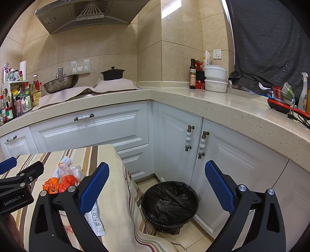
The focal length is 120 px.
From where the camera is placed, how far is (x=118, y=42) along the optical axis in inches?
36.28

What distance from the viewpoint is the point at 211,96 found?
0.469 m

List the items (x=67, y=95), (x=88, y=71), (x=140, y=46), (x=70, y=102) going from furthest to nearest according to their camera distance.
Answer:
1. (x=140, y=46)
2. (x=88, y=71)
3. (x=67, y=95)
4. (x=70, y=102)

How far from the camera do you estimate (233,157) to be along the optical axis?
321 millimetres

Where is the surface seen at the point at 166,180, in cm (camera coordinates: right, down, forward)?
(7.3, 36.5, 80.3)

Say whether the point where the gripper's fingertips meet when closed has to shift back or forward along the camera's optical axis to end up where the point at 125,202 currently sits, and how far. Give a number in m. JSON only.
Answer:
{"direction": "forward", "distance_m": 0.139}

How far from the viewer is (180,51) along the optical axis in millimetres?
766

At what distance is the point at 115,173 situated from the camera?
35.7 cm

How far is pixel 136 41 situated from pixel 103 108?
0.931 meters

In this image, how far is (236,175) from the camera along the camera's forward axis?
313mm

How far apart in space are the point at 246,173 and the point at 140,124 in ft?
2.118

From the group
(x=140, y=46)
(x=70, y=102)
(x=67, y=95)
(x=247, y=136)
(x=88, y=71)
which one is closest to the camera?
(x=247, y=136)

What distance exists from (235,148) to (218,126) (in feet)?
0.307

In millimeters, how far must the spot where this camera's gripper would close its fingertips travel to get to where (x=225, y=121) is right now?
270

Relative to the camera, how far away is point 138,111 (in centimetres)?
71.9

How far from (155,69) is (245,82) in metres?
0.663

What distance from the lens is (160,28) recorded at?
63.3cm

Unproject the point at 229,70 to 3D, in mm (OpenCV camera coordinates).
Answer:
(575, -474, 724)

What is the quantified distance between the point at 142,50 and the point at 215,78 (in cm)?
71.3

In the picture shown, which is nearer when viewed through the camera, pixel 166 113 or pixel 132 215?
pixel 132 215

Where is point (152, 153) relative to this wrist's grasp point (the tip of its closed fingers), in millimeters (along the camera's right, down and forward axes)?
(-31, 143, 771)

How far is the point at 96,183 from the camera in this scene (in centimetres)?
8.4

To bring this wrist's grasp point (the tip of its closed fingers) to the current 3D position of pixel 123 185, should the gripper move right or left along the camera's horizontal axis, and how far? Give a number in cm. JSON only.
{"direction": "left", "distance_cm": 10.1}

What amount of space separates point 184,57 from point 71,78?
0.853 m

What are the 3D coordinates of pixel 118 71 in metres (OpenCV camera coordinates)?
(-0.286, -0.440, 0.780)

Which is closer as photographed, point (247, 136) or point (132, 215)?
point (247, 136)

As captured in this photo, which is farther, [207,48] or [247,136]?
[207,48]
